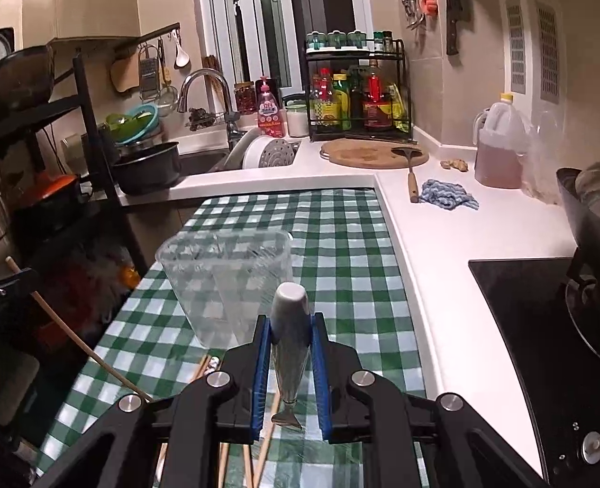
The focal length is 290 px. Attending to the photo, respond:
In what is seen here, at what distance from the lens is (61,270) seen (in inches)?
26.09

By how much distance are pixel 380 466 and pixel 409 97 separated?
1161mm

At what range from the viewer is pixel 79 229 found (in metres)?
0.686

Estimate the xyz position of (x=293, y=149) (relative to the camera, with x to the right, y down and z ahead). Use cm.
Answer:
(-2.4, -35.1, 104.4)

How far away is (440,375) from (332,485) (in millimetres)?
154

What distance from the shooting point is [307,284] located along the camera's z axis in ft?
1.553

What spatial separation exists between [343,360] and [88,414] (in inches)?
15.69

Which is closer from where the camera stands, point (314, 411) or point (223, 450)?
point (223, 450)

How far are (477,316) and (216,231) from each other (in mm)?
555

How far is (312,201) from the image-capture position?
73.1 centimetres

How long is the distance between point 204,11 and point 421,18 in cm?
99.1

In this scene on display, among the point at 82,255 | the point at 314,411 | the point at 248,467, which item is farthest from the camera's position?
the point at 82,255

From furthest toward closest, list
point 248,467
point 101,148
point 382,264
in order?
1. point 101,148
2. point 382,264
3. point 248,467

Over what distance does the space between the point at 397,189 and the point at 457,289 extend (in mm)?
342

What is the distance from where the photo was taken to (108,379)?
32.1cm

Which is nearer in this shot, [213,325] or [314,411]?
[314,411]

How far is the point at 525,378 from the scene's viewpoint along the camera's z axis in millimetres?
214

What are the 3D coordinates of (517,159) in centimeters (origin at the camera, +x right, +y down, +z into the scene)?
(55.8, -22.0, 56.8)

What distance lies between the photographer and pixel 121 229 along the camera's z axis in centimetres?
86.9

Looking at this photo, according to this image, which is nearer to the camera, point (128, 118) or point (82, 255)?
point (82, 255)

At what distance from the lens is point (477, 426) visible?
0.054 metres

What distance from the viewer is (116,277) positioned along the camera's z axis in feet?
3.051

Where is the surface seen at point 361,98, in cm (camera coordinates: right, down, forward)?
(24.9, -58.0, 103.9)
